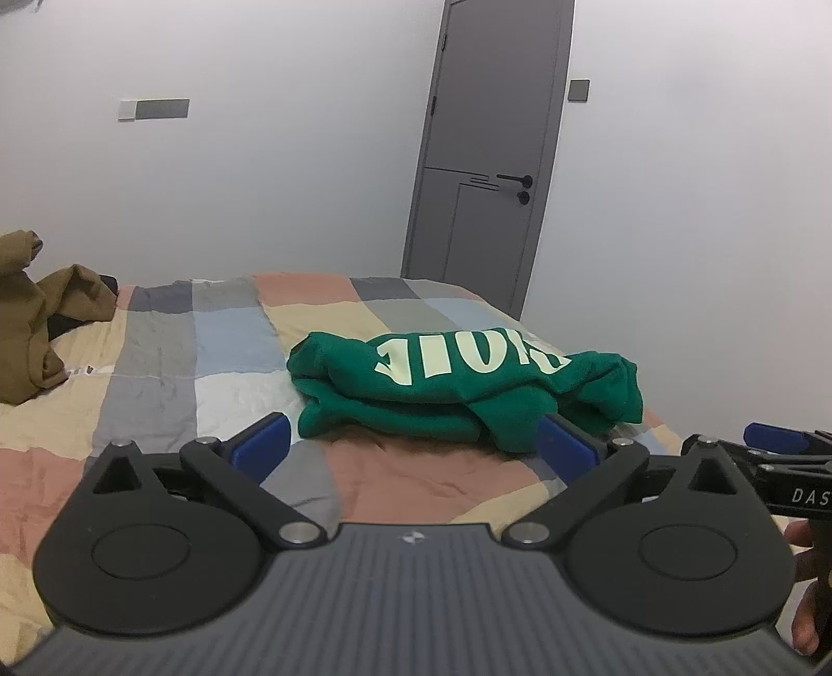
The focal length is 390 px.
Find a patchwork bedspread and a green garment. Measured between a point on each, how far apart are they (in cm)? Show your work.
Patchwork bedspread: at (189, 360), depth ≈ 58.1 cm
Green garment: at (463, 386), depth ≈ 41.1 cm
Gap in the image plane ≈ 43.7 cm
Depth gap = 58.1 - 41.1 = 17.0 cm
Distance = sqrt(gap in the image plane^2 + depth gap^2) = sqrt(43.7^2 + 17.0^2) = 46.9 cm
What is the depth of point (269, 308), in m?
0.823
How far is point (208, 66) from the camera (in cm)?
129.0
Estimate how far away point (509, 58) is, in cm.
135.4
